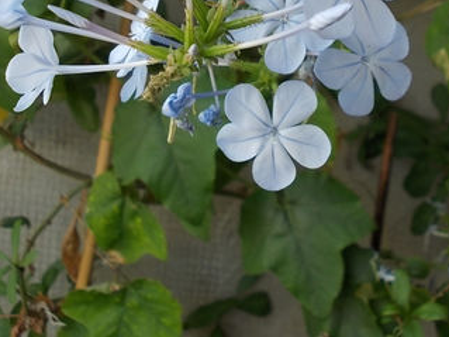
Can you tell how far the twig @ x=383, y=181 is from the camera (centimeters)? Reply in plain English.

That's 46.1cm.

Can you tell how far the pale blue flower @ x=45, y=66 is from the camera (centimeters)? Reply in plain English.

That's 28.1cm.

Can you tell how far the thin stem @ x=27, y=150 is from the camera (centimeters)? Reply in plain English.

That's 41.8cm.

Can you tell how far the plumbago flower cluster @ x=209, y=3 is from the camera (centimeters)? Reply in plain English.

That's 28.2cm.

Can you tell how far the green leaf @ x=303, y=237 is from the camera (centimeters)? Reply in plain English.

That's 41.7cm.

